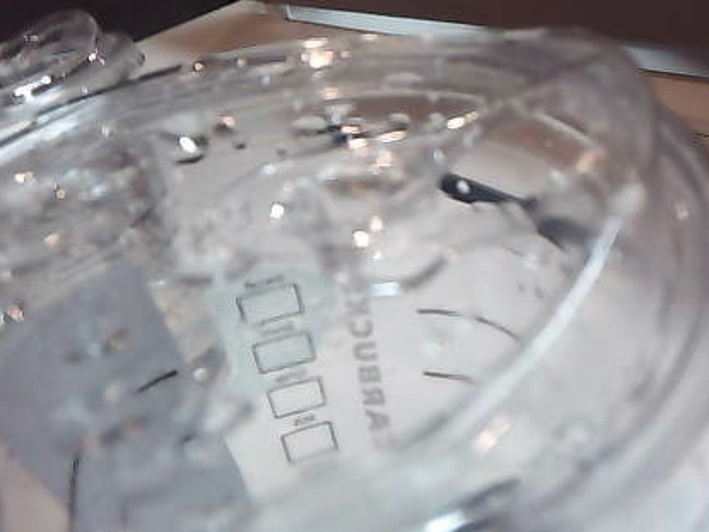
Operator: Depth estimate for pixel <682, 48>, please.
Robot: It's about 15.1 in away.
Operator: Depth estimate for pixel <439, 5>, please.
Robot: It's about 21.3 in away.
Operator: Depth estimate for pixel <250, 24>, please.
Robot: It's about 33.5 in away.
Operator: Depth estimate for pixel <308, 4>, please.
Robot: It's about 28.5 in away.
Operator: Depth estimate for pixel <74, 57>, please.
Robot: It's about 8.8 in away.
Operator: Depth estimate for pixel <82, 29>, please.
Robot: It's about 9.5 in away.
